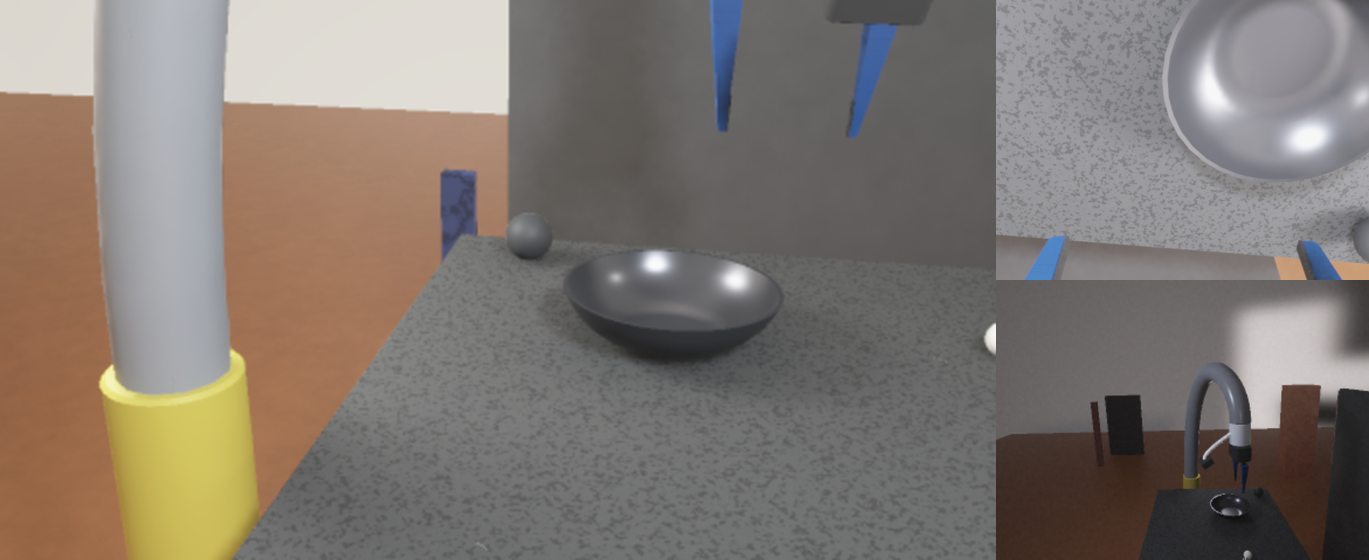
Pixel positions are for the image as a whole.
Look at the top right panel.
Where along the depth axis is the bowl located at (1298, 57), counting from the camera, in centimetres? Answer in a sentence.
Along the camera's viewing axis, the bowl located at (1298, 57) is 26.8 centimetres out.
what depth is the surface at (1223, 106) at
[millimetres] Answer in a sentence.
Looking through the camera, the surface at (1223, 106) is about 280 millimetres away.
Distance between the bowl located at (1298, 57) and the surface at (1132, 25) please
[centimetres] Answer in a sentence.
The bowl located at (1298, 57) and the surface at (1132, 25) sit about 11.3 centimetres from each other.
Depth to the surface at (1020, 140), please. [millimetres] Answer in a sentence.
The camera sees the surface at (1020, 140) at a depth of 299 millimetres.
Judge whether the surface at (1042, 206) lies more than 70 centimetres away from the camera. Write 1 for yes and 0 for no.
0
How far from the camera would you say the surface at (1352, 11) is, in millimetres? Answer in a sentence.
The surface at (1352, 11) has a depth from the camera of 247 millimetres.
